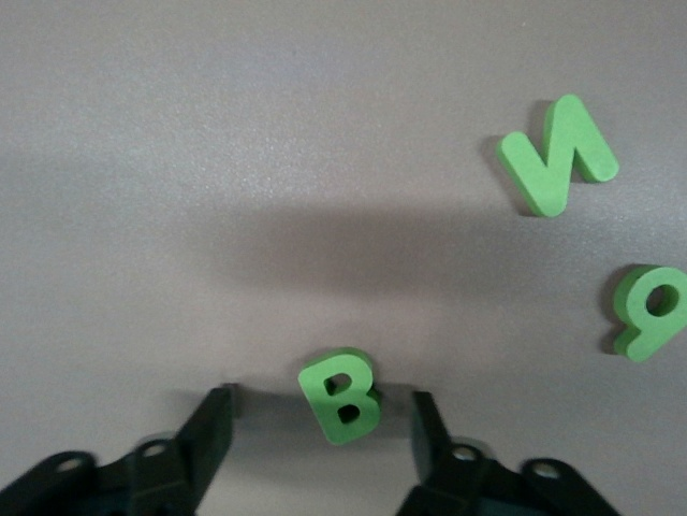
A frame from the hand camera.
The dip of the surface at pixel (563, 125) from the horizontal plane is 1 deg.
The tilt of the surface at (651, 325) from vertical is 89 deg.
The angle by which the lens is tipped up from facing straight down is 7 deg.
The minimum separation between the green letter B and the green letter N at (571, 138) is 7.5 centimeters.
